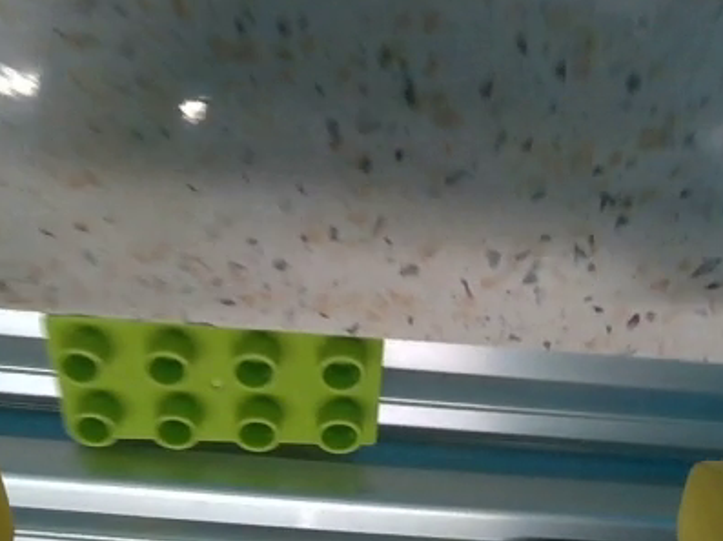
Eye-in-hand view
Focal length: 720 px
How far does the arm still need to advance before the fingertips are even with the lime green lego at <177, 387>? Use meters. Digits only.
0.038
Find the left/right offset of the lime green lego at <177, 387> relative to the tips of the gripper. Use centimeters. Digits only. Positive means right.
-3.0
